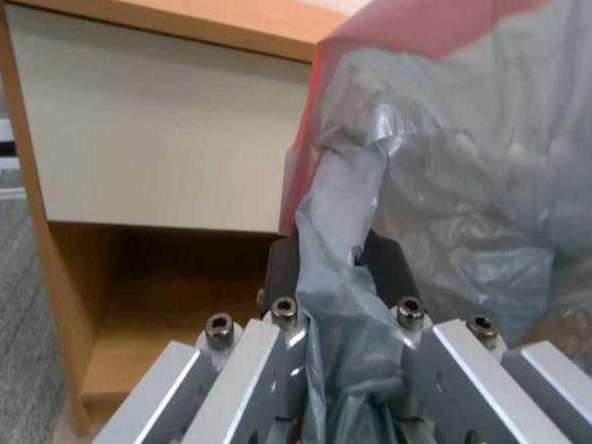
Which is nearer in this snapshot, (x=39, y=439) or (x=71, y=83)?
(x=71, y=83)

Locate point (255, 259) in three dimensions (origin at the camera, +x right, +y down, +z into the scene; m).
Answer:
(-0.084, 0.059, 0.684)

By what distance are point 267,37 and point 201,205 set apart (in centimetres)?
14.6

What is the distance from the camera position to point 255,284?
633mm

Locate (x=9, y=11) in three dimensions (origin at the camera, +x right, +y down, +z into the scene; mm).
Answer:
(-213, -117, 243)

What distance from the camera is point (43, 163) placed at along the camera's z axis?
0.970 ft

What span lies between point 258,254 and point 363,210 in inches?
23.51

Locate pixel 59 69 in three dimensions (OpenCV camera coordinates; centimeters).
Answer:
(-19.3, -9.4, 26.7)

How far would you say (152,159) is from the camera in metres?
0.314

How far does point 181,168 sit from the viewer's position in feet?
1.060

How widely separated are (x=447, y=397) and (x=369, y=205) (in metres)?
0.052

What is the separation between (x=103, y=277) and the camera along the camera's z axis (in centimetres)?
50.0

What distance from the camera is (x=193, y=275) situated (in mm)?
612

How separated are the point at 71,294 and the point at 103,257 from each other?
12.0 centimetres

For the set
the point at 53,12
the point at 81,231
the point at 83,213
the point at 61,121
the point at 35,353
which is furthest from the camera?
the point at 35,353

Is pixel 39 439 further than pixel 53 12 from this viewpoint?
Yes

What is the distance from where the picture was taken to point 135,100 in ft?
0.947

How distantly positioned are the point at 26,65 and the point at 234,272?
1.397ft

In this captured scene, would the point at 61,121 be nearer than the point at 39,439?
Yes

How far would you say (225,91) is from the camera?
0.300 m

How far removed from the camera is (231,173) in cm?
33.5

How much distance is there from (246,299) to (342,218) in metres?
0.510

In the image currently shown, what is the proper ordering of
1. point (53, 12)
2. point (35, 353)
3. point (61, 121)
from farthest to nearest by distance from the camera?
point (35, 353) > point (61, 121) > point (53, 12)
